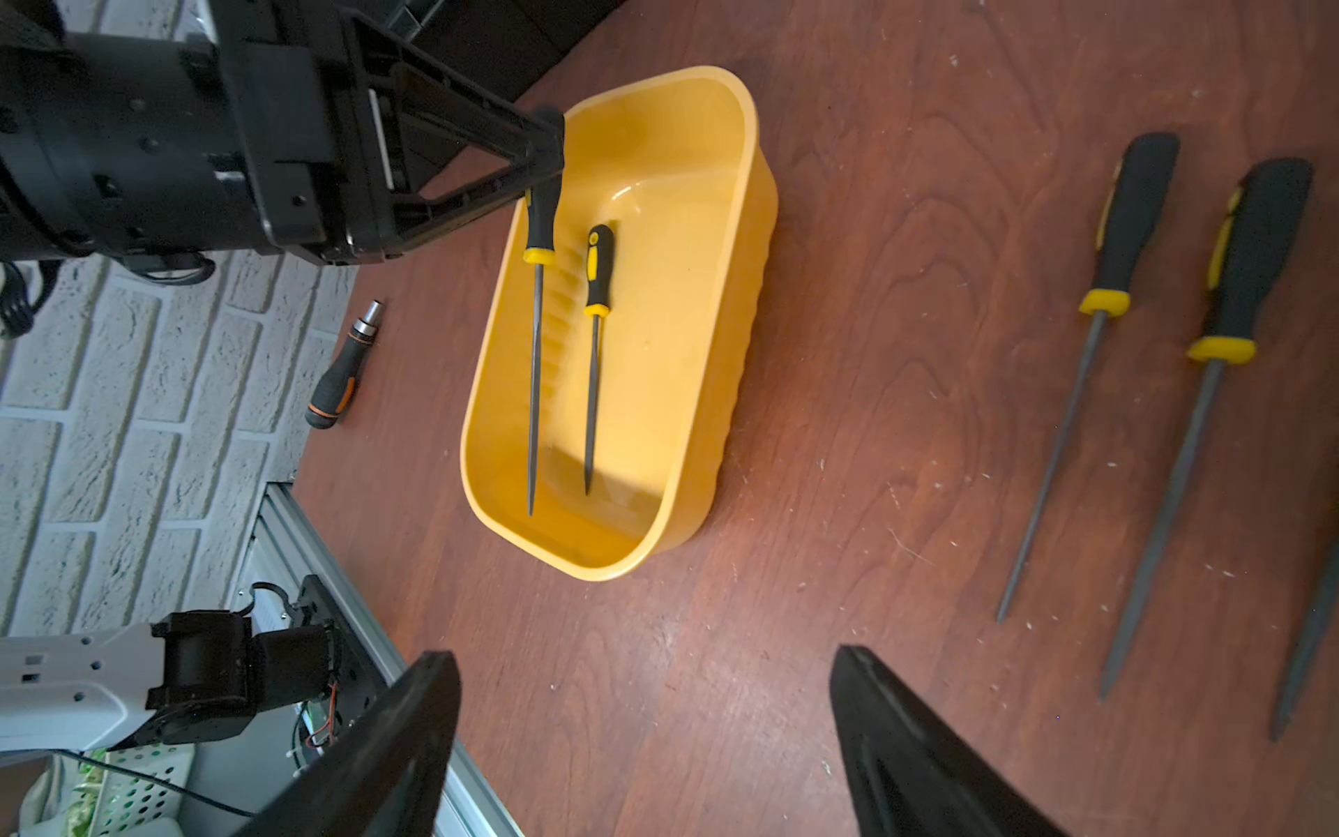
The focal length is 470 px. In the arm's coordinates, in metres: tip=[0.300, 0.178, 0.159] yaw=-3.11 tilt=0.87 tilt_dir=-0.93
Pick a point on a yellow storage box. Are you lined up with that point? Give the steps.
Yellow storage box: at (667, 176)
Spot straight below the gripper: (835, 591)
Gap right in the image ≈ -0.086 m
Gap up in the image ≈ 0.235 m
Image right, in the arm's axes = (cos(yaw), sin(yaw)) = (cos(-3.11), sin(-3.11)) = (-1.000, -0.032)
Image up, in the arm's axes = (-sin(yaw), cos(yaw)) = (0.032, -1.000)
Move = gap right · image right + gap up · image up = -0.086 · (-1.000, -0.032) + 0.235 · (0.032, -1.000) = (0.094, -0.232) m
Target = tip + move = (0.300, 0.178) + (0.094, -0.232) = (0.394, -0.054) m
Length of the move = √(0.094² + (-0.232)²) = 0.250 m
Lined up (within 0.02 m)? 0.250 ≥ 0.02, so no
